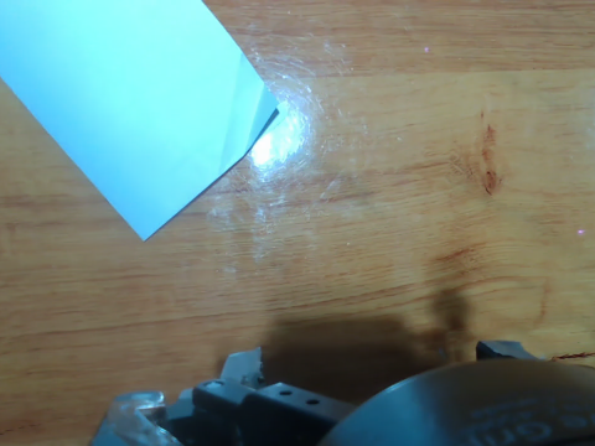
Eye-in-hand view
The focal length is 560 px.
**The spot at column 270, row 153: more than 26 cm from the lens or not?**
Yes

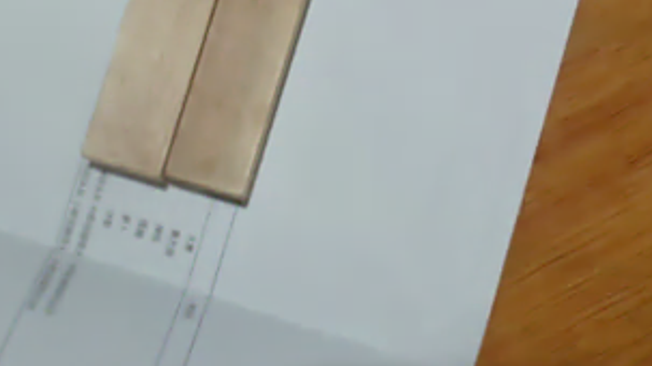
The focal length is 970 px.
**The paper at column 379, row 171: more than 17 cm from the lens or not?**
Yes

